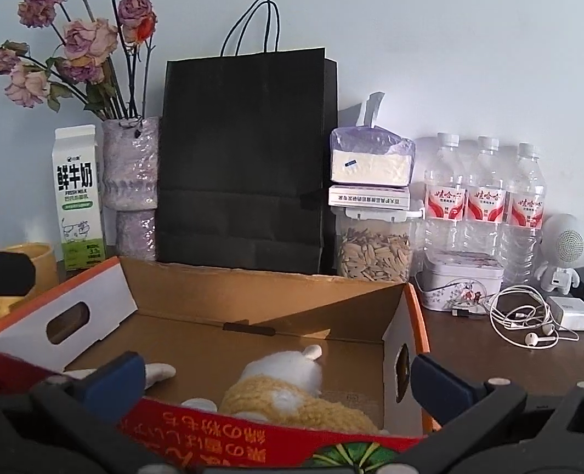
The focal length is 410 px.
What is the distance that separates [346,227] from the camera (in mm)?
530

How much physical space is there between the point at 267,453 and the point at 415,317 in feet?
0.56

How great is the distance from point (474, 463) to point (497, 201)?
1.805 feet

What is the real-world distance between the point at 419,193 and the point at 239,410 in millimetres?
450

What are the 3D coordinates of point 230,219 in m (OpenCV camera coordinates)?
(-0.087, -0.025, 0.579)

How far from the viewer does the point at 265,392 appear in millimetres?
231

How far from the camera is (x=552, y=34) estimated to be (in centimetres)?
48.6

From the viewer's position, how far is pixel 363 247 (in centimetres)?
52.4

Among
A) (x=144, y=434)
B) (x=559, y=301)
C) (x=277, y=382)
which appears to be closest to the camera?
(x=144, y=434)

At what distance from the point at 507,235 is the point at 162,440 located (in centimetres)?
52.6

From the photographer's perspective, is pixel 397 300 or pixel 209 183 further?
pixel 209 183

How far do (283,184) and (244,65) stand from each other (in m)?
0.18

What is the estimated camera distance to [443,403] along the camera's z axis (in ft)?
0.33

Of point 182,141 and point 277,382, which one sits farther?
point 182,141

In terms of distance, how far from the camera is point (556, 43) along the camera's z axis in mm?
487

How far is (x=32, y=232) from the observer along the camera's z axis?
850 millimetres

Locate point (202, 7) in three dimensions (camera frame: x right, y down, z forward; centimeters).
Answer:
(-15.2, -40.2, 61.8)

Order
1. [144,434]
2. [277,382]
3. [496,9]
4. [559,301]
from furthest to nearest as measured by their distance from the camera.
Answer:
[496,9] → [559,301] → [277,382] → [144,434]

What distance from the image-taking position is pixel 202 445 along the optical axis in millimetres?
203

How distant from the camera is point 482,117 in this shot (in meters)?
0.55

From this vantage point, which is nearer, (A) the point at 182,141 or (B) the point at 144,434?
(B) the point at 144,434

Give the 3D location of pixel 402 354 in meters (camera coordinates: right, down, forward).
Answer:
(0.091, 0.095, 0.315)

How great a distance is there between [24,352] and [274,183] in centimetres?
37.5
